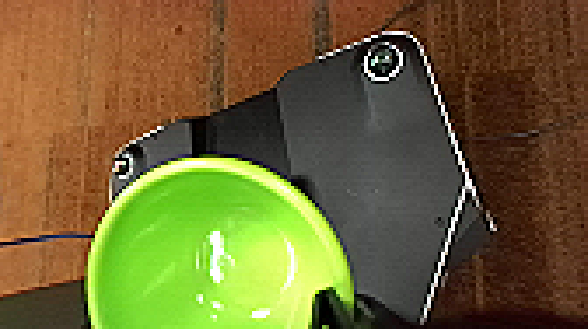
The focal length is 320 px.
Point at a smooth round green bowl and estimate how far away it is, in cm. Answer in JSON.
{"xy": [215, 257], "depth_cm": 16.4}
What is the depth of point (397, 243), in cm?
40.4
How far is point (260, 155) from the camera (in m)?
0.56
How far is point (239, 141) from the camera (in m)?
0.60
